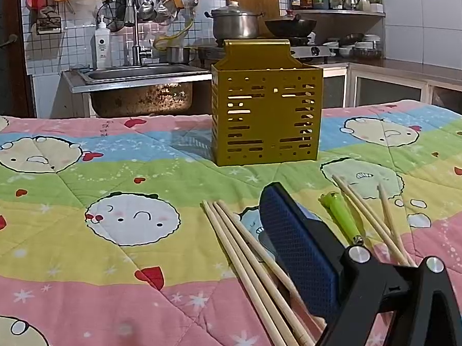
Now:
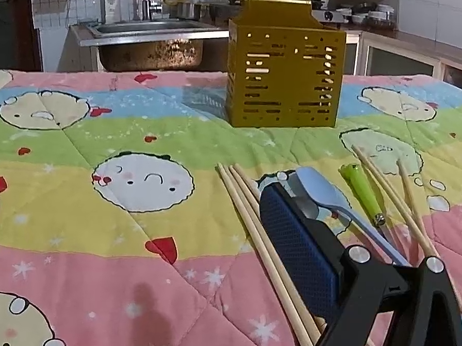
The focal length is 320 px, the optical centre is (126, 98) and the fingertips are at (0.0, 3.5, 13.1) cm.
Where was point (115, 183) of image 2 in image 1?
[106, 220]
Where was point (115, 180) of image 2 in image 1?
[106, 218]
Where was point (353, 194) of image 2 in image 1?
[332, 221]
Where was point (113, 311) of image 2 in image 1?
[106, 330]
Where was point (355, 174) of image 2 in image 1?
[334, 202]
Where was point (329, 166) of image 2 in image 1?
[309, 196]
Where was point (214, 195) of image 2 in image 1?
[199, 228]
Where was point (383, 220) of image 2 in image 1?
[361, 241]
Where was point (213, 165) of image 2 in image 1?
[198, 202]
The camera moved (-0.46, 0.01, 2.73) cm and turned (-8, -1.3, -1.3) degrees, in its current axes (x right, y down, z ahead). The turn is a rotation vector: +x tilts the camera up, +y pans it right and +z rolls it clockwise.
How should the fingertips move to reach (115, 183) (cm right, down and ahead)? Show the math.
In image 1: (106, 220)
Lens distortion: too large to triangulate
Depth ≈ 28.7 cm
Right of the camera ≈ -1.1 cm
Down from the camera ≈ 7.8 cm
From the fingertips = (right, down, depth) - fingertips = (-1.1, 7.8, 28.7) - (0.0, 3.5, 13.1) = (-1.1, 4.3, 15.6) cm
Between the fingers? no
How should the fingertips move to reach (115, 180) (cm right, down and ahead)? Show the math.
In image 1: (106, 218)
Lens distortion: too large to triangulate
Depth ≈ 29.1 cm
Right of the camera ≈ -1.1 cm
Down from the camera ≈ 7.7 cm
From the fingertips = (right, down, depth) - fingertips = (-1.1, 7.7, 29.1) - (0.0, 3.5, 13.1) = (-1.1, 4.2, 16.0) cm
Between the fingers? no
